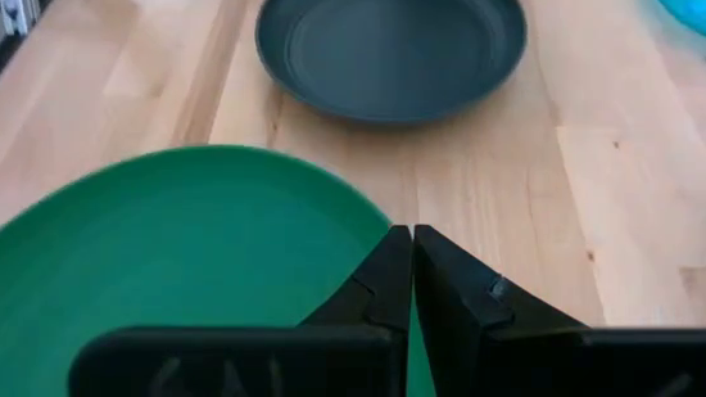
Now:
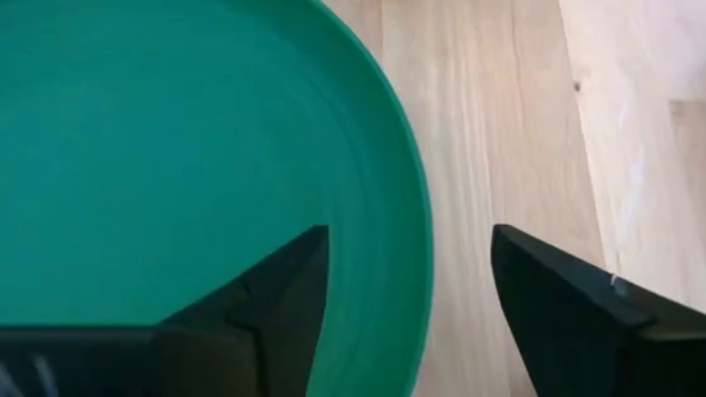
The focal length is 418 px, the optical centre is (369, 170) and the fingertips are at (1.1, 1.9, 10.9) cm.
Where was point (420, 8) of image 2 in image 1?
[449, 187]
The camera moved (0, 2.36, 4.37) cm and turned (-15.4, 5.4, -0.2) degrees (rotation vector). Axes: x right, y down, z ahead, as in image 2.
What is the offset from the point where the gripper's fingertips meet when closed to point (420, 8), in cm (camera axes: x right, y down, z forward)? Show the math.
Match in image 1: (449, 187)
Lens distortion: small
Corrected for the turn = (449, 187) rotated by (15.4, -5.4, 0.2) degrees = (410, 74)
Parallax in y = 74 - 8 = 66 px
Pixels from centre = 74 - 170 = -96 px
Depth = (focal length * move down - pixels from centre * move ahead) / parallax = (418 * 2.36 - (-96) * 4.37) / 66 = (986.48 - (-419.52)) / 66 = 1406 / 66 = 21.3 cm
Right of the camera = (x - centre x) * depth / focal length = (420 - 369) * 21.3 / 418 = 2.6 cm
Down from the camera = (y - centre y) * depth / focal length = (8 - 170) * 21.3 / 418 = -8.3 cm
From the fingertips = (right, down, depth) - fingertips = (2.6, -8.3, 21.3) - (1.1, 1.9, 10.9) = (1.5, -10.2, 10.4) cm
If I closed now, would that point be between the fingertips? no
